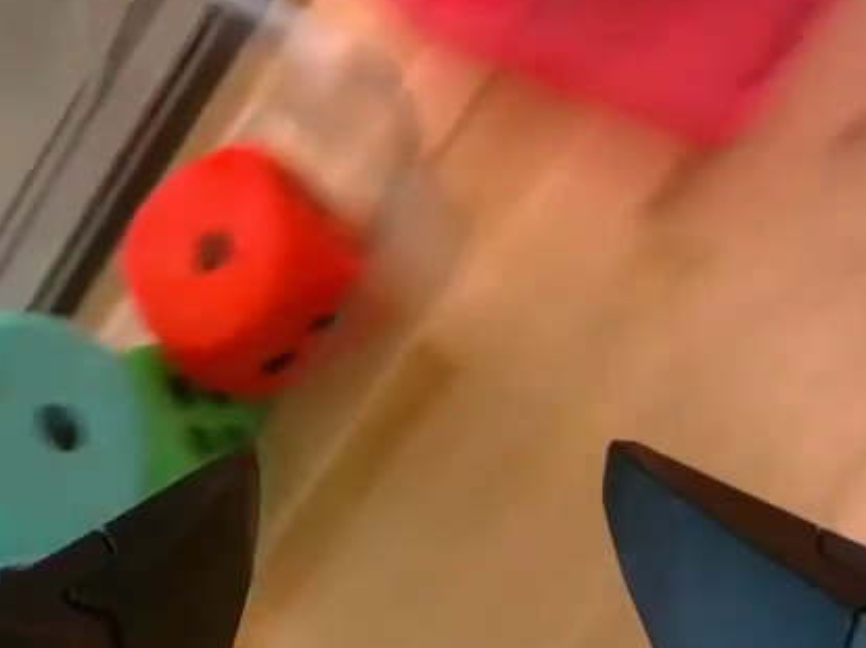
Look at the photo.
Q1. Were the photo printed and hung upside down on a wall, which of the green die near (191,412) or the red die near (239,266) would be seen nearer the ceiling?
A1. the green die

Q2. Measuring distance in pixels from the image's bottom edge, which of the green die near (191,412) or the red die near (239,266) is closer?
A2. the green die

Q3. Suppose you stand behind the camera facing the same way. Which shoulder, right or left, is the green die near (191,412) farther from?
A3. right

